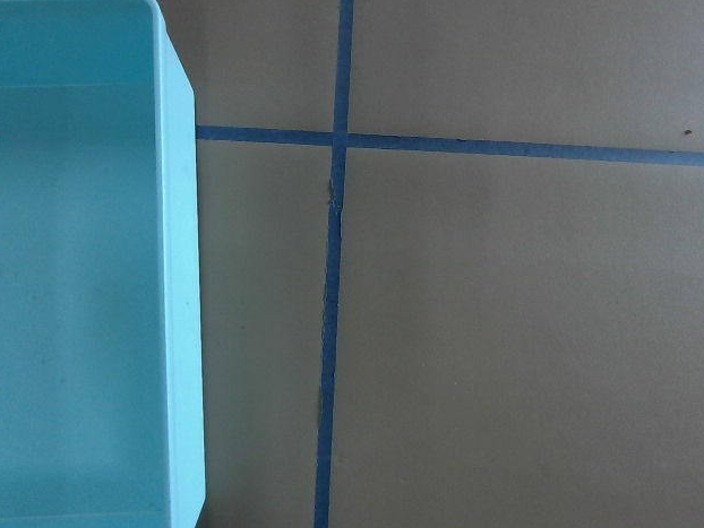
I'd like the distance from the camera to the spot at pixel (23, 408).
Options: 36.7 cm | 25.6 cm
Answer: 36.7 cm
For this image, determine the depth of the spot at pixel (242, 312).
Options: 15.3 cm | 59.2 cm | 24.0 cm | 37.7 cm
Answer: 37.7 cm
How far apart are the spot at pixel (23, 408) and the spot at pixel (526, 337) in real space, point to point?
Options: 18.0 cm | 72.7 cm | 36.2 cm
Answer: 36.2 cm
